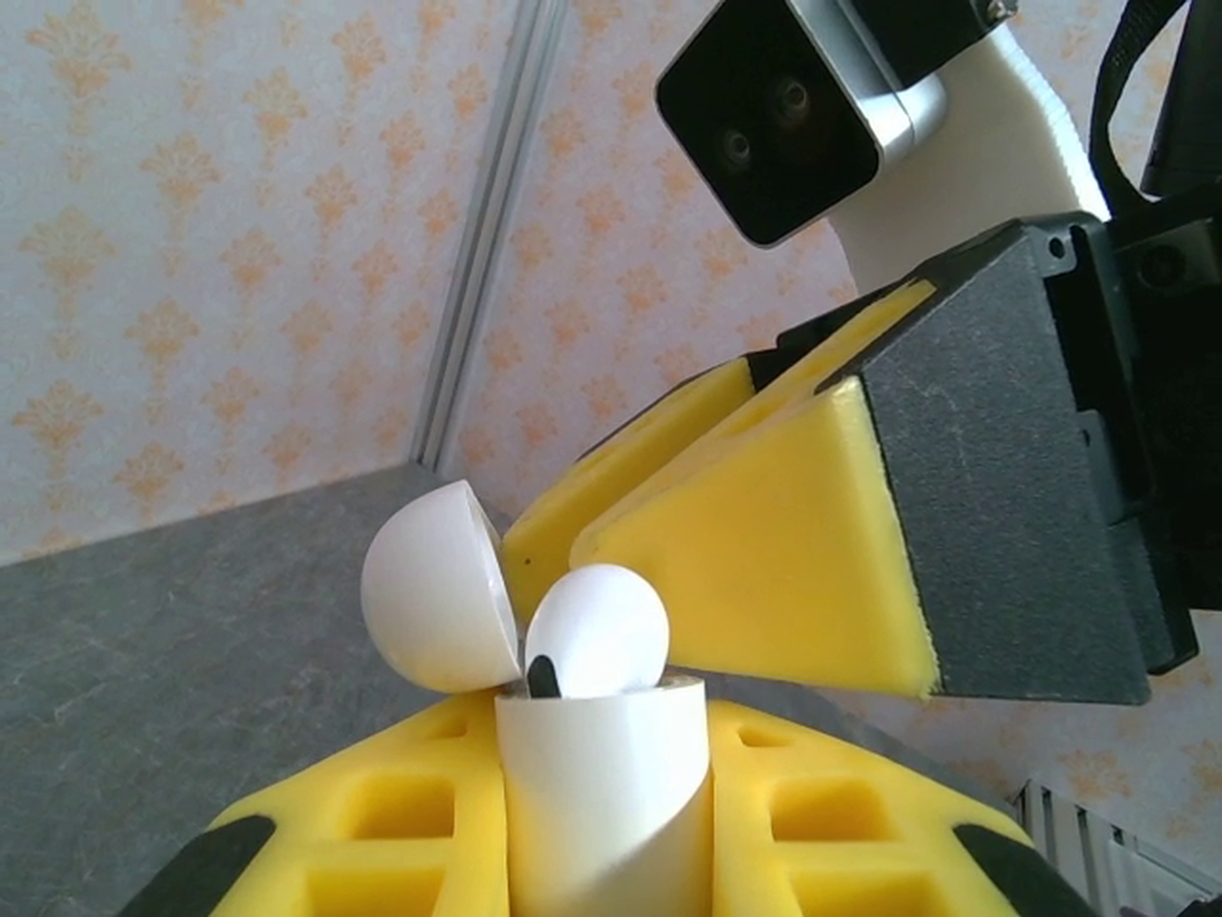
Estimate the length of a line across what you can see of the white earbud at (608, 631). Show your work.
Actual span ~ 1.4 cm
Opposite edges: (527, 631), (667, 631)
Span in pixels = 667 - 527 = 140 px
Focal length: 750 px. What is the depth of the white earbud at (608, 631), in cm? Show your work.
Depth = focal length * actual span / span in pixels = 750 * 1.4 / 140 = 7.5 cm
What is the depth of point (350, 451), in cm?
83.6
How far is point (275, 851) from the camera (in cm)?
6.0
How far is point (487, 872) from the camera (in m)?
0.06
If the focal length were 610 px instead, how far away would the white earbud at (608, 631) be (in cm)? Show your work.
Depth = focal length * actual span / span in pixels = 610 * 1.4 / 140 = 6.1 cm
